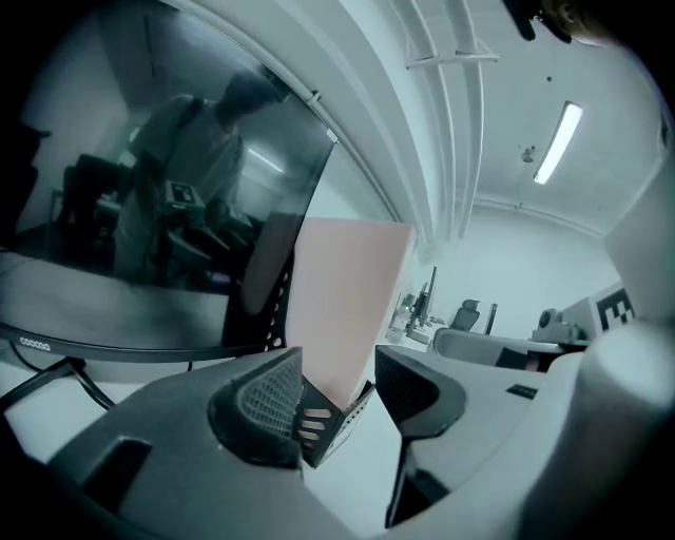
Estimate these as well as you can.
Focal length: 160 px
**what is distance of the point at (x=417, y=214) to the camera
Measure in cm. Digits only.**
160

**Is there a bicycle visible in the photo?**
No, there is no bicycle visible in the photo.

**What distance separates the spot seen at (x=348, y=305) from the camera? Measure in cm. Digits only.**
17

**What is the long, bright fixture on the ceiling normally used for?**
It is normally used to illuminate the room.

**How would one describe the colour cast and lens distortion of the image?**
Cool bluish-green tint with strong fisheye distortion.

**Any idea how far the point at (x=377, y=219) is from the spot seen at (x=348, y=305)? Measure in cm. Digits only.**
127

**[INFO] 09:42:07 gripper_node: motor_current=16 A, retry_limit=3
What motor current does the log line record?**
16 A

